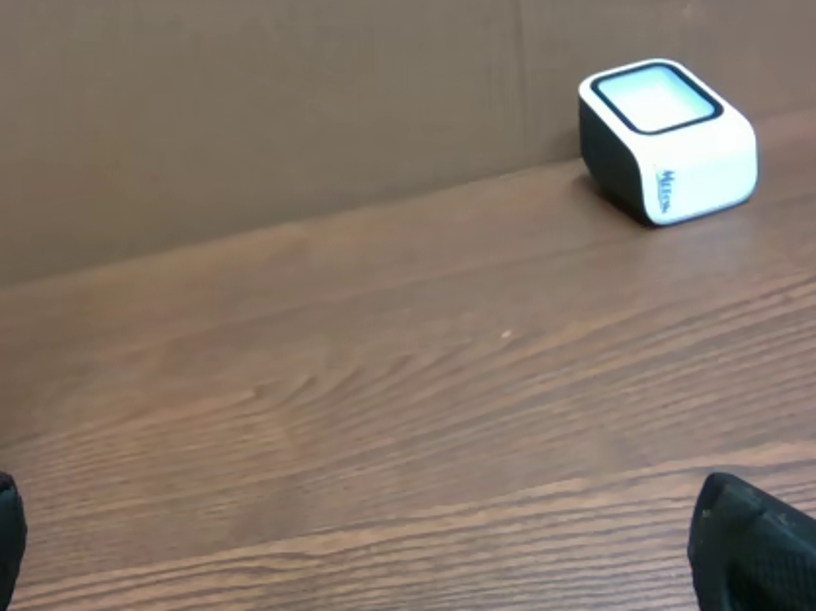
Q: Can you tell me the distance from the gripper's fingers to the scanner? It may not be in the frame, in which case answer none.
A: 433 mm.
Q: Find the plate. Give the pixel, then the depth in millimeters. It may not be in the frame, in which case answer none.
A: none
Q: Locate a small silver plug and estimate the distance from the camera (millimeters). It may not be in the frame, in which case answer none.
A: none
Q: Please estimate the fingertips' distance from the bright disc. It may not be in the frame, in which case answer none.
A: none
